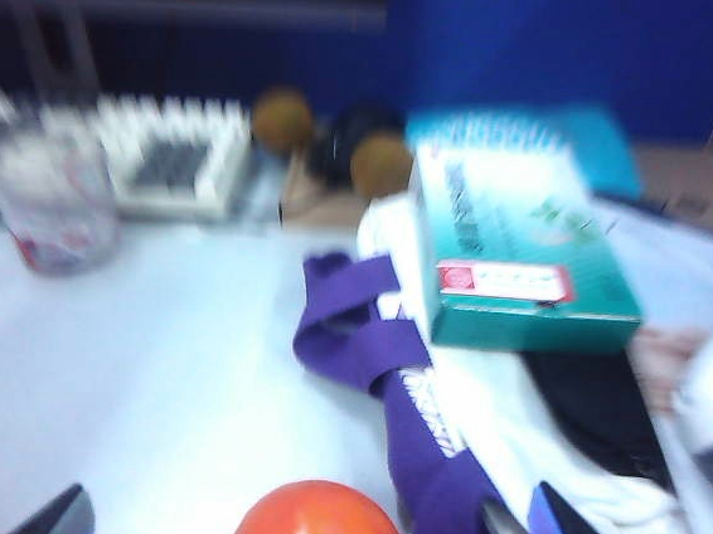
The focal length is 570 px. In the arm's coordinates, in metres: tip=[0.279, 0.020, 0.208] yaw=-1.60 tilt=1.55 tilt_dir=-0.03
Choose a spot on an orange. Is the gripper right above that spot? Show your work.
Orange: at (313, 532)
Going straight down, the gripper lands: below the image
Offset right in the image ≈ -0.010 m
Offset up in the image ≈ 0.068 m
Image right, in the arm's axes = (cos(yaw), sin(yaw)) = (cos(-1.60), sin(-1.60)) = (-0.029, -1.000)
Image up, in the arm's axes = (-sin(yaw), cos(yaw)) = (1.000, -0.029)
Move = offset right × image right + offset up × image up = -0.010 × (-0.029, -1.000) + 0.068 × (1.000, -0.029) = (0.068, 0.008) m
Goal = tip + move = (0.279, 0.020) + (0.068, 0.008) = (0.347, 0.028) m
Distance to move = √(0.068² + 0.008²) = 0.068 m
Lined up (within 0.02 m)? 0.068 ≥ 0.02, so no
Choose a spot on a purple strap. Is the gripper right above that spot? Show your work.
Purple strap: at (370, 345)
Going straight down, the gripper lands: below the image
Offset right in the image ≈ 0.010 m
Offset up in the image ≈ 0.181 m
Image right, in the arm's axes = (cos(yaw), sin(yaw)) = (cos(-1.60), sin(-1.60)) = (-0.029, -1.000)
Image up, in the arm's axes = (-sin(yaw), cos(yaw)) = (1.000, -0.029)
Move = offset right × image right + offset up × image up = 0.010 × (-0.029, -1.000) + 0.181 × (1.000, -0.029) = (0.181, -0.015) m
Goal = tip + move = (0.279, 0.020) + (0.181, -0.015) = (0.460, 0.005) m
Distance to move = √(0.181² + (-0.015)²) = 0.182 m
Lined up (within 0.02 m)? 0.182 ≥ 0.02, so no
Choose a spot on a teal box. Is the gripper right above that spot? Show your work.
Teal box: at (523, 258)
Going straight down, the gripper lands: below the image
Offset right in the image ≈ 0.093 m
Offset up in the image ≈ 0.211 m
Image right, in the arm's axes = (cos(yaw), sin(yaw)) = (cos(-1.60), sin(-1.60)) = (-0.029, -1.000)
Image up, in the arm's axes = (-sin(yaw), cos(yaw)) = (1.000, -0.029)
Move = offset right × image right + offset up × image up = 0.093 × (-0.029, -1.000) + 0.211 × (1.000, -0.029) = (0.208, -0.099) m
Goal = tip + move = (0.279, 0.020) + (0.208, -0.099) = (0.487, -0.079) m
Distance to move = √(0.208² + (-0.099)²) = 0.230 m
Lined up (within 0.02 m)? 0.230 ≥ 0.02, so no
